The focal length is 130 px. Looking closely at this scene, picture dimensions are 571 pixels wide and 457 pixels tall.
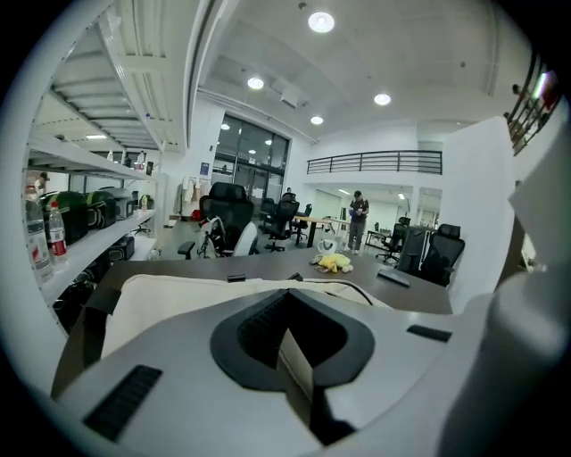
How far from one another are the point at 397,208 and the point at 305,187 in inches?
183.97

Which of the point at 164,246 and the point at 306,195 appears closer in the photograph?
the point at 164,246

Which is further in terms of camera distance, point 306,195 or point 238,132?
point 306,195

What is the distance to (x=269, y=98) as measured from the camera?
4150mm

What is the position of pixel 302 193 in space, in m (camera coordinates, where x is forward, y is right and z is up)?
(6.870, 0.837, 1.586)

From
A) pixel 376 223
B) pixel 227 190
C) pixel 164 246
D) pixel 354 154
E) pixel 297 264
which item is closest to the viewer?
pixel 297 264

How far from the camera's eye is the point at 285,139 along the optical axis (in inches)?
240.41

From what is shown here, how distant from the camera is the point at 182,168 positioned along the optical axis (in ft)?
12.287

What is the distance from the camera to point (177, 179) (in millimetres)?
3716

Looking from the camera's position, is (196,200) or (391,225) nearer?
(196,200)

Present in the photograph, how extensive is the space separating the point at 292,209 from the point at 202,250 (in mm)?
1681

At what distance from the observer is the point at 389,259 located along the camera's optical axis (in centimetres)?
318.0

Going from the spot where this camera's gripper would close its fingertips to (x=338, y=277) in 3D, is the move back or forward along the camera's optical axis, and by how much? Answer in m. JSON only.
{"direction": "forward", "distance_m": 0.410}

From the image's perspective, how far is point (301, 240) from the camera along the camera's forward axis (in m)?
4.033

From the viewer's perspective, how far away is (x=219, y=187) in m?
1.161

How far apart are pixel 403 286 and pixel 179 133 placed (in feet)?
13.783

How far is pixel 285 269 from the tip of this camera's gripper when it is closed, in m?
0.453

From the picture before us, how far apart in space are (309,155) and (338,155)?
1.796 m

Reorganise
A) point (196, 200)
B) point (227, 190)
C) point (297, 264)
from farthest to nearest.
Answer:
point (196, 200) → point (227, 190) → point (297, 264)

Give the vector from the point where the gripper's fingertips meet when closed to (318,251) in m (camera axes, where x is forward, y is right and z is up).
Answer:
(0.703, 0.192, -0.119)

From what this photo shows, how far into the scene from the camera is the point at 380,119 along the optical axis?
12.964 ft

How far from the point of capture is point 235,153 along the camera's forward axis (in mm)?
4924

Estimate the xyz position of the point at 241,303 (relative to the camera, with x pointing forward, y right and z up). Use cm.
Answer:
(7.5, -2.8, -5.0)

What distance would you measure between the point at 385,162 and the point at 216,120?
646.3 centimetres

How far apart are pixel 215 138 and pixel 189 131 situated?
1706 millimetres

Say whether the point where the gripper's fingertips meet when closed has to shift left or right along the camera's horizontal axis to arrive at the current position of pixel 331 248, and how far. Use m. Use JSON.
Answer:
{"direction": "right", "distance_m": 0.234}

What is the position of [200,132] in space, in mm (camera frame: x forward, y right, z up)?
(3782, -3060, 3262)
